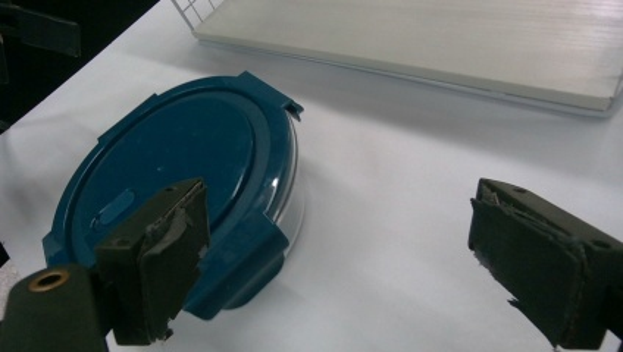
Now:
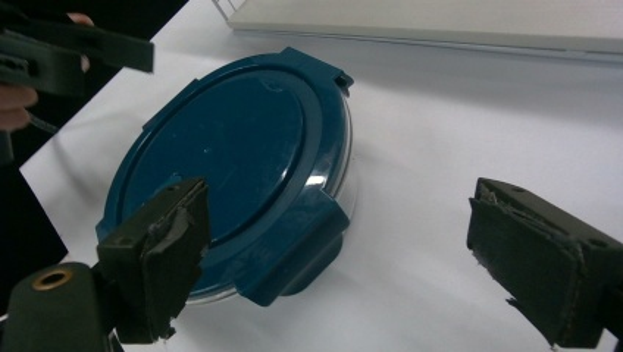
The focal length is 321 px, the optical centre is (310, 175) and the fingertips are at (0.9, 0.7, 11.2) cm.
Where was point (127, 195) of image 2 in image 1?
[77, 209]
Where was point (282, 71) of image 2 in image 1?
[238, 94]
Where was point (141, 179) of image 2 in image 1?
[91, 194]
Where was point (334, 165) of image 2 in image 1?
[278, 189]
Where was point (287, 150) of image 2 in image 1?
[236, 172]
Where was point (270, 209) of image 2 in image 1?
[218, 227]
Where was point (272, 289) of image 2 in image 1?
[215, 304]
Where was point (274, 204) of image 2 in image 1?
[221, 224]
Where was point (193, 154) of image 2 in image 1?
[146, 172]
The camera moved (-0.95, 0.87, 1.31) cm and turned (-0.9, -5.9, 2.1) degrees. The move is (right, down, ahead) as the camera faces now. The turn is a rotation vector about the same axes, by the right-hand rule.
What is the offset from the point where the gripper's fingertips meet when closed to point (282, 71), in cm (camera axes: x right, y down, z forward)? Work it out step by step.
In image 1: (238, 94)
Lens distortion: small
Without the rotation = (238, 94) rotated by (0.9, 5.9, -2.1) degrees = (269, 92)
Shift in y = 92 − 71 = 21 px
Pixels from centre = 92 − 175 = -83 px
Depth = (focal length × move down − pixels from centre × move ahead) / shift = (321 × 0.87 − (-83) × 1.31) / 21 = (279.27 − (-108.73)) / 21 = 388 / 21 = 18.5 cm
Right of the camera = (x − centre x) × depth / focal length = (282 − 310) × 18.5 / 321 = -1.6 cm
Down from the camera = (y − centre y) × depth / focal length = (71 − 175) × 18.5 / 321 = -6.0 cm
Offset = (right, down, depth) − fingertips = (-1.6, -6.0, 18.5) − (0.9, 0.7, 11.2) = (-2.5, -6.7, 7.3) cm
Between the fingers? no
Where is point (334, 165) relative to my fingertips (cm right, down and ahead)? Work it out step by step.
In image 1: (278, 189)
Lens distortion: small
Without the rotation = (278, 189) rotated by (0.9, 5.9, -2.1) degrees = (312, 184)
Shift in x = 312 − 334 = -22 px
Pixels from centre = 312 − 310 = 2 px
Depth = (focal length × move right − pixels from centre × move ahead) / shift = (321 × (-0.95) − 2 × 1.31) / (-22) = (-304.95 − 2.62) / (-22) = -307.57 / (-22) = 14.0 cm
Right of the camera = (x − centre x) × depth / focal length = (334 − 310) × 14.0 / 321 = 1.0 cm
Down from the camera = (y − centre y) × depth / focal length = (165 − 175) × 14.0 / 321 = -0.4 cm
Offset = (right, down, depth) − fingertips = (1.0, -0.4, 14.0) − (0.9, 0.7, 11.2) = (0.1, -1.1, 2.8) cm
Between the fingers? no
